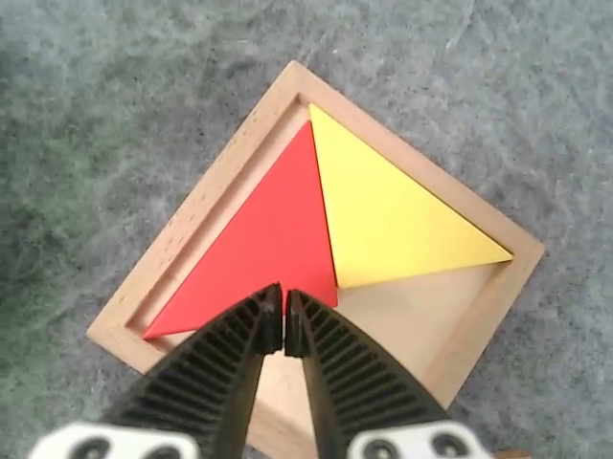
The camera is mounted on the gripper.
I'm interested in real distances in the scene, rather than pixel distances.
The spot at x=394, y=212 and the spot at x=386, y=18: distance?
Approx. 3.1 inches
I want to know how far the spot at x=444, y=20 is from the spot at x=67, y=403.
Approx. 8.0 inches
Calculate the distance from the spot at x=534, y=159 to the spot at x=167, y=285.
Approx. 6.0 inches
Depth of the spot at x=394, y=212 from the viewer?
Approx. 6.3 inches
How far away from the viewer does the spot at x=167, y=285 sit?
Approx. 6.1 inches
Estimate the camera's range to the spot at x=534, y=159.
Approx. 7.0 inches
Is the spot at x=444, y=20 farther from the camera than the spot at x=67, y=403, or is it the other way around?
The spot at x=444, y=20
